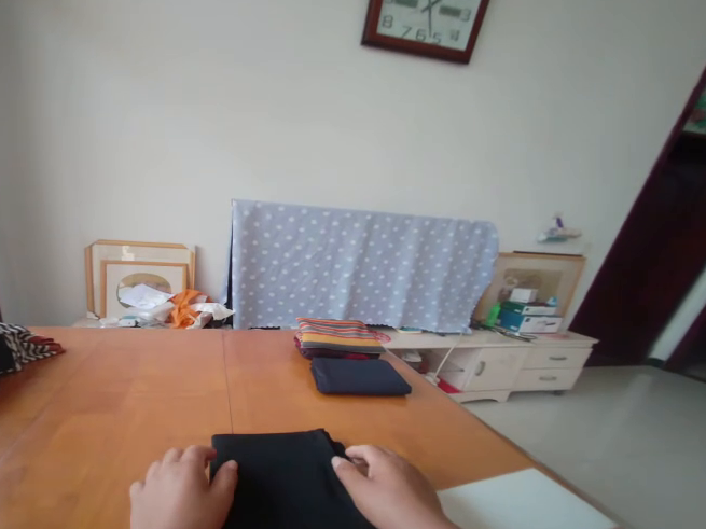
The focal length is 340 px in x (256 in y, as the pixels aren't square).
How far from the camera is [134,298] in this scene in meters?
1.42

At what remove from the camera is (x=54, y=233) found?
1.31m

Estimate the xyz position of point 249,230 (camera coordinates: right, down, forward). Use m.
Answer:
(-0.430, -0.189, 1.400)

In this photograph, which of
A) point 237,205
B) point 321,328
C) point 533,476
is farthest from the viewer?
point 237,205

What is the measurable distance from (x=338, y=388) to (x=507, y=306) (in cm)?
200.7

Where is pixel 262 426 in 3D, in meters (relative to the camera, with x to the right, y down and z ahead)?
(-0.140, 0.338, 0.483)

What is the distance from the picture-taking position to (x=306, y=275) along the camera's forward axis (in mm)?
1585

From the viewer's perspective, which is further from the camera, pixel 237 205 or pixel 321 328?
pixel 237 205

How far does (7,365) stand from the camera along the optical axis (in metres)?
0.51

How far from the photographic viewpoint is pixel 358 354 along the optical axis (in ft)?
2.67

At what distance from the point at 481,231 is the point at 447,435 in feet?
5.15

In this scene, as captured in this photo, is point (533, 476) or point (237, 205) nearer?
point (533, 476)

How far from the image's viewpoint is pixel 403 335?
183.1 cm

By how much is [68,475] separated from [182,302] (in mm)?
1144

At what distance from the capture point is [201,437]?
0.43 metres

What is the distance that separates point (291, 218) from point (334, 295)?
511mm

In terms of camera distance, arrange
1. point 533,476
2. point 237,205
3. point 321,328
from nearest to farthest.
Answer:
1. point 533,476
2. point 321,328
3. point 237,205

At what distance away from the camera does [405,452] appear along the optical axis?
49.0cm

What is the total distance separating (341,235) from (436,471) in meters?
1.29

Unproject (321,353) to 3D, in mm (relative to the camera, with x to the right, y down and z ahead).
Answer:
(-76, 280, 797)

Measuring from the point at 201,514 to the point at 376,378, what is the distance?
0.48m

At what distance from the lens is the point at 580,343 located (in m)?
2.34
